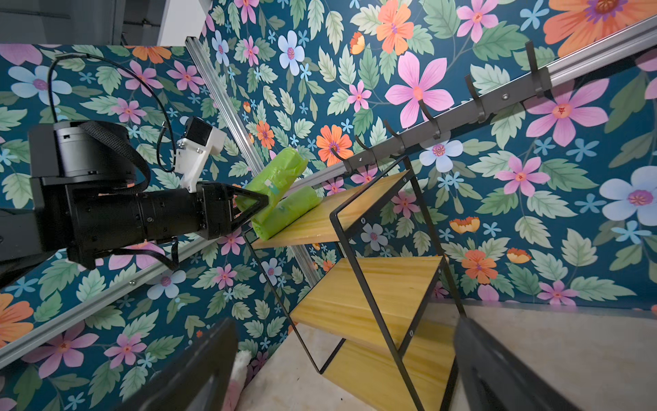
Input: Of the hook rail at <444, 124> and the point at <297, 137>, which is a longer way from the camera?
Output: The point at <297, 137>
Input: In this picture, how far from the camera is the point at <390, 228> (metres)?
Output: Approximately 0.65 m
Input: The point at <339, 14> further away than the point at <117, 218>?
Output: Yes
